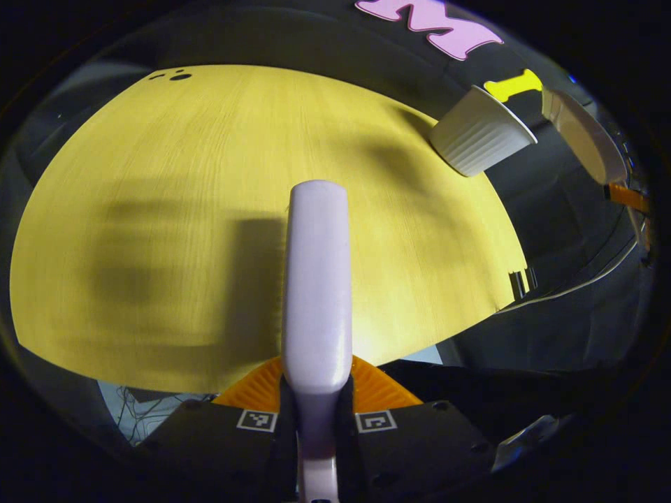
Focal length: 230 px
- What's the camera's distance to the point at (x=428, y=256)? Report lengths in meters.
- around 0.285 meters
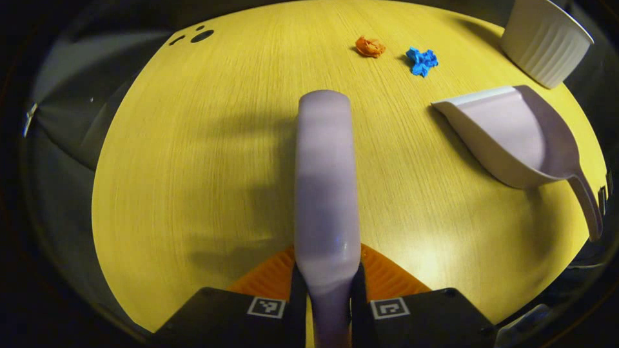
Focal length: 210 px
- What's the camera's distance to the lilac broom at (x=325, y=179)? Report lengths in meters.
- around 0.106 meters
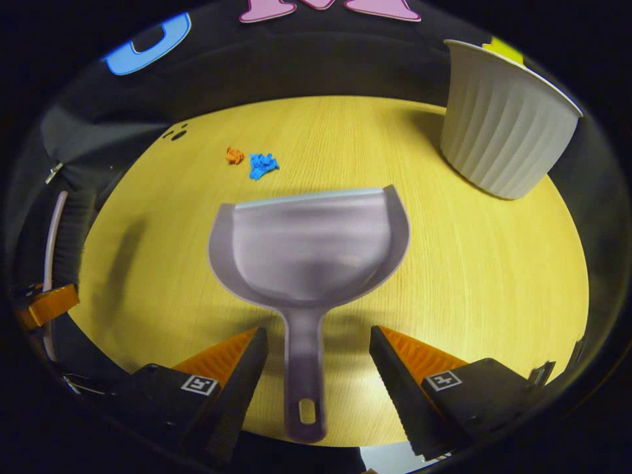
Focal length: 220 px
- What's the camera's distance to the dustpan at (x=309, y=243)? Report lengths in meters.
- around 0.209 meters
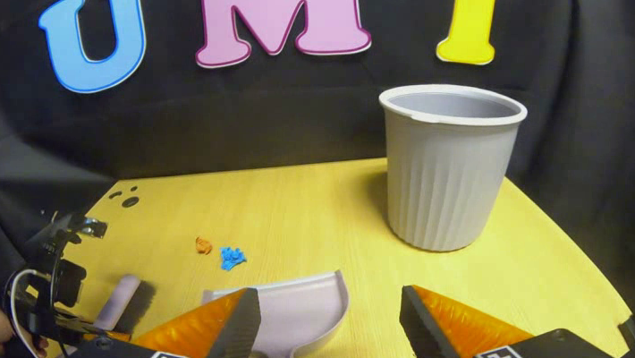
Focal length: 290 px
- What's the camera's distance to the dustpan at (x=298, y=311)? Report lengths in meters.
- around 0.339 meters
